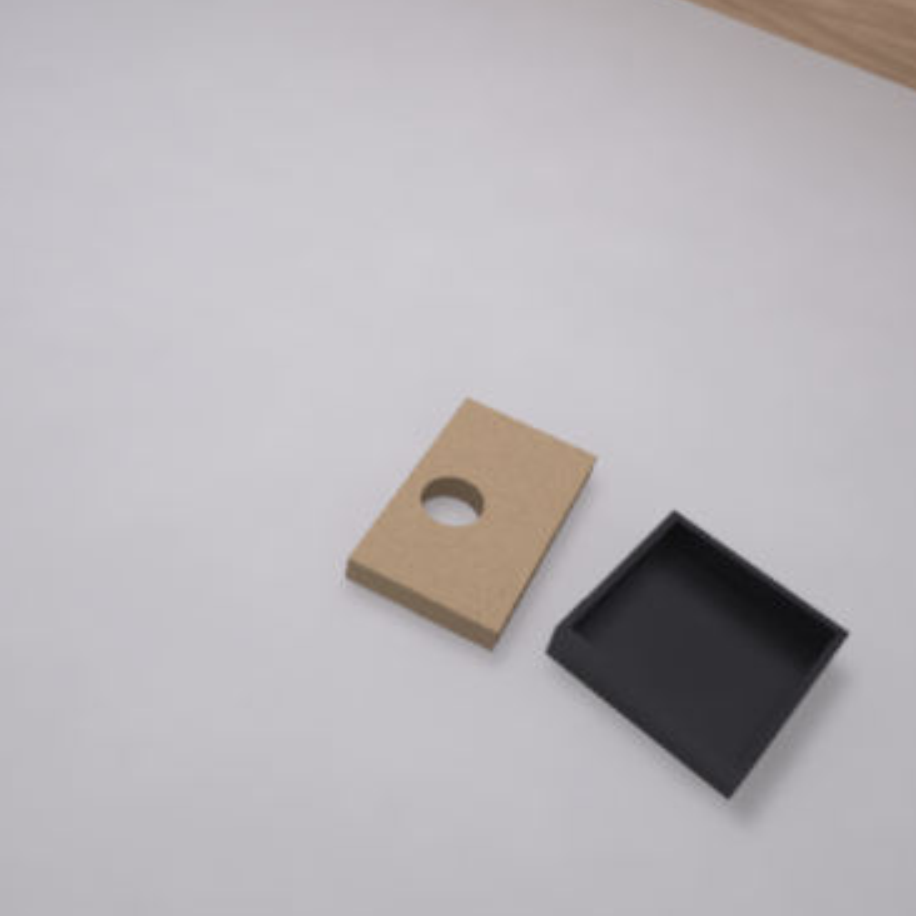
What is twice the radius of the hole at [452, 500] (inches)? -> roughly 1.3 inches
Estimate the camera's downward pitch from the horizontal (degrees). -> roughly 46 degrees
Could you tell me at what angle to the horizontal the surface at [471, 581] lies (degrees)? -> roughly 0 degrees
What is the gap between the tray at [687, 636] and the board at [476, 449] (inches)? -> roughly 0.8 inches
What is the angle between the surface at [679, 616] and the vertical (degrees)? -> roughly 90 degrees
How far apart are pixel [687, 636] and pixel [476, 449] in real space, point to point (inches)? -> roughly 5.6 inches
